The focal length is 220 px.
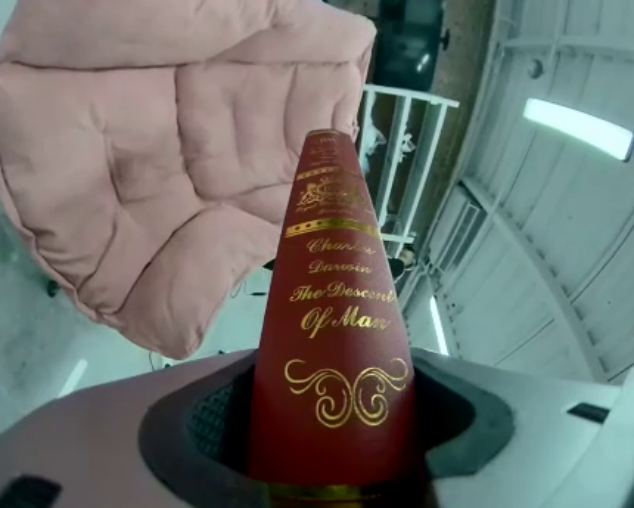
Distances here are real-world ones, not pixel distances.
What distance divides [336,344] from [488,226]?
321.4 centimetres

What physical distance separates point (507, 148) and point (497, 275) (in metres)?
1.60

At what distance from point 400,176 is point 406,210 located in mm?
500

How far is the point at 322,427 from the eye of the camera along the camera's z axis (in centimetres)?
6.5

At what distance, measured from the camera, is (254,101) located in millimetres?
484

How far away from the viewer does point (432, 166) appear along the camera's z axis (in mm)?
2873

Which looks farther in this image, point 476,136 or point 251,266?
point 476,136

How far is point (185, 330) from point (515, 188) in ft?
10.31

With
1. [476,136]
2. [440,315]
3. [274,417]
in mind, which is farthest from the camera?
[440,315]

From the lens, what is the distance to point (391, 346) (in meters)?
0.09

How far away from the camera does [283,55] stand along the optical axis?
1.341 ft

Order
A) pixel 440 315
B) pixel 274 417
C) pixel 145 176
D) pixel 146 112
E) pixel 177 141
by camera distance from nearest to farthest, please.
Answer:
1. pixel 274 417
2. pixel 146 112
3. pixel 145 176
4. pixel 177 141
5. pixel 440 315

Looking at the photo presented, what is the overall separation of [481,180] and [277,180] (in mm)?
3296

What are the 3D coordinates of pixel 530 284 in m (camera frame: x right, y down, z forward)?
(2.161, 0.345, 1.730)

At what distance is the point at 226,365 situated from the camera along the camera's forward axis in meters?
0.09

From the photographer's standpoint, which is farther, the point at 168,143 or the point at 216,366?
the point at 168,143

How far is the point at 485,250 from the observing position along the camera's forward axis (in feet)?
8.23

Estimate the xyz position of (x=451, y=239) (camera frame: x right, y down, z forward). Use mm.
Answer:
(2009, -192, 3001)

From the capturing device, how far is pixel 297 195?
132 millimetres

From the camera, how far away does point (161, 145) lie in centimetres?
40.2

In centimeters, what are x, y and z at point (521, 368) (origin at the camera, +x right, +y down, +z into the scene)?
(206.6, 121.8, 165.5)

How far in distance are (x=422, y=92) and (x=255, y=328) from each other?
331.7 cm

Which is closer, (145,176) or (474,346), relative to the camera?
(145,176)
